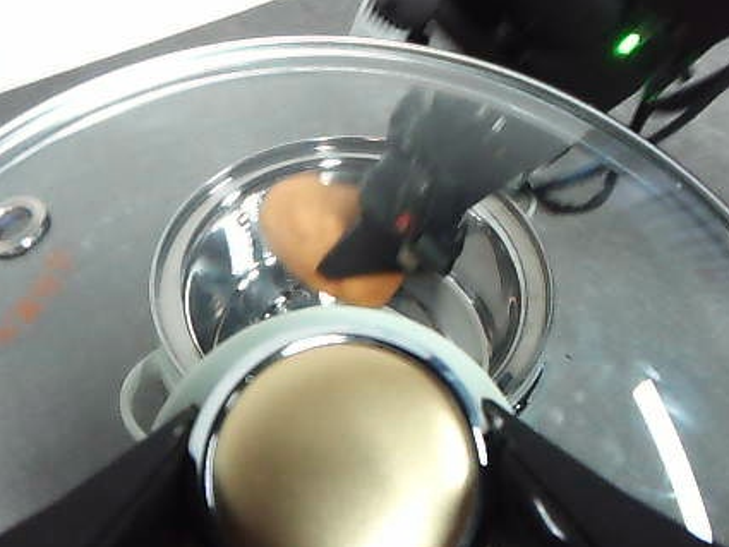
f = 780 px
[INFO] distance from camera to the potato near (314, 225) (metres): 0.233
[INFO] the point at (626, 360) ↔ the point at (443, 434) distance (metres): 0.519
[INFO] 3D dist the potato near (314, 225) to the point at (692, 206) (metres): 0.103
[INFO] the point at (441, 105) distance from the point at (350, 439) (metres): 0.135
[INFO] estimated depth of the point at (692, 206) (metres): 0.204
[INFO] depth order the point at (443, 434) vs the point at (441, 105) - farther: point at (441, 105)
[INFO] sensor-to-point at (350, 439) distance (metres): 0.109
